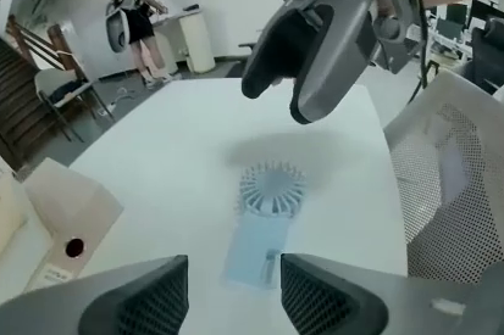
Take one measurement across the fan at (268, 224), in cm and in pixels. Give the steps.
True span: about 5.4 cm
Edge pixels: (238, 218), (288, 228)
Apparent span = sqrt((288 - 238)^2 + (228 - 218)^2) = 51 px
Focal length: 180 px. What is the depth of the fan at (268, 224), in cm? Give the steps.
Depth = focal length * true span / apparent span = 180 * 5.4 / 51 = 19.1 cm
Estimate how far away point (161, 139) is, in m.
0.342
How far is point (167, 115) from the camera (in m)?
0.413
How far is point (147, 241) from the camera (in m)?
0.195
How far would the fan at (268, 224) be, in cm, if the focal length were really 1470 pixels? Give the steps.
Depth = focal length * true span / apparent span = 1470 * 5.4 / 51 = 155.6 cm
